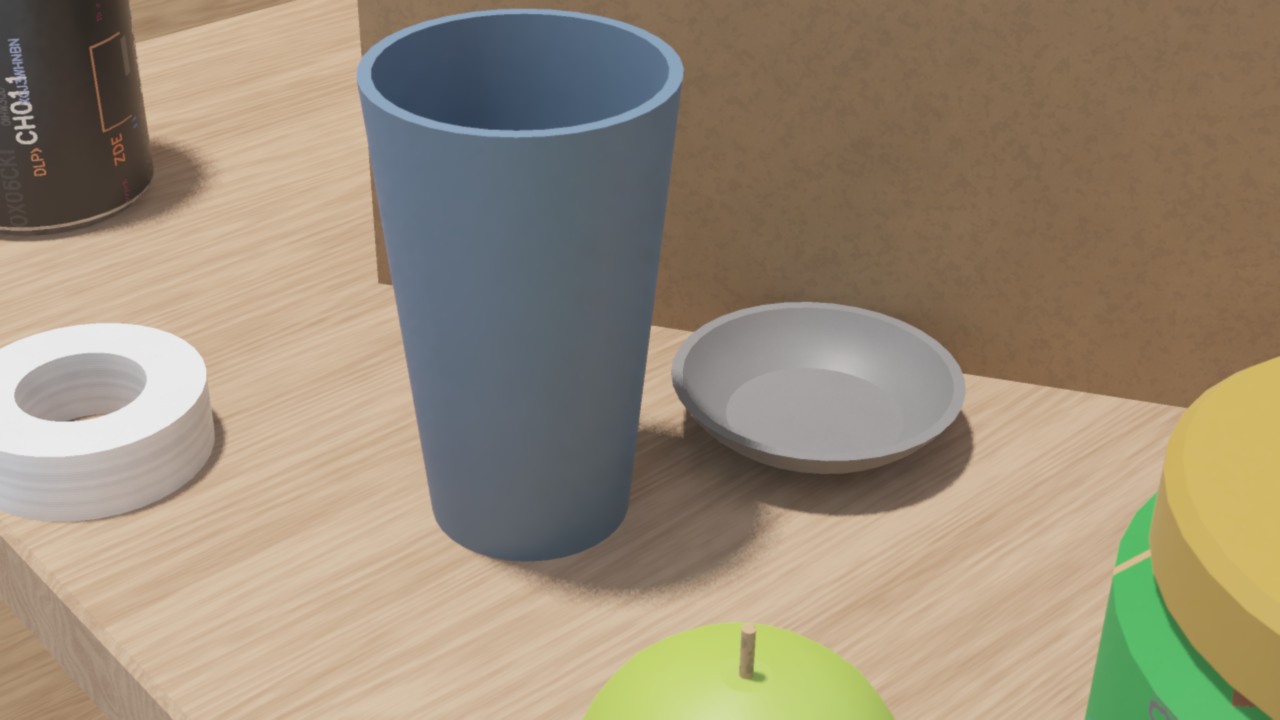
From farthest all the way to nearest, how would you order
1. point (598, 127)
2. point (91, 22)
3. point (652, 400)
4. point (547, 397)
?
point (91, 22)
point (652, 400)
point (547, 397)
point (598, 127)

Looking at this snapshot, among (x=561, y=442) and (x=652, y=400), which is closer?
(x=561, y=442)

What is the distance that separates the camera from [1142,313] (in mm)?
465

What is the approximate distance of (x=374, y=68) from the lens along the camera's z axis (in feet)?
1.242

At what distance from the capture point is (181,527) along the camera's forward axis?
426 mm

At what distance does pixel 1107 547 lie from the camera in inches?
16.69

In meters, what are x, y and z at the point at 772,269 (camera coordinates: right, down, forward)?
(0.036, -0.025, 0.488)

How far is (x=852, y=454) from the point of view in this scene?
16.80 inches

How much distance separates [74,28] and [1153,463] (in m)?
0.327

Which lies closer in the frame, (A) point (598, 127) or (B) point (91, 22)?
(A) point (598, 127)

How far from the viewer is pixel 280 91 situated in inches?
25.36

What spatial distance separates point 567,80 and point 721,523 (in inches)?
4.40

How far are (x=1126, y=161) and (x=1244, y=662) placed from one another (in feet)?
0.854

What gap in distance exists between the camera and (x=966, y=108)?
0.449m

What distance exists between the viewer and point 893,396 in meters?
0.470

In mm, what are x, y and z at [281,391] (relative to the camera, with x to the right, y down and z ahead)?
(-96, 8, 476)

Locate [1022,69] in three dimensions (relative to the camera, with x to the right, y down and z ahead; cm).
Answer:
(9.5, -7.2, 44.0)

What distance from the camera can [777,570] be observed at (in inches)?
16.33

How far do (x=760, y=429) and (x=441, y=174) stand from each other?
135 mm

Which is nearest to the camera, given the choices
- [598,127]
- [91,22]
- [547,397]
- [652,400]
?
[598,127]

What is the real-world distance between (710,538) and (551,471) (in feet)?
0.155

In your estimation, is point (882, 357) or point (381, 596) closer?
point (381, 596)

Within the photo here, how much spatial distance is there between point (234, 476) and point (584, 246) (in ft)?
0.423
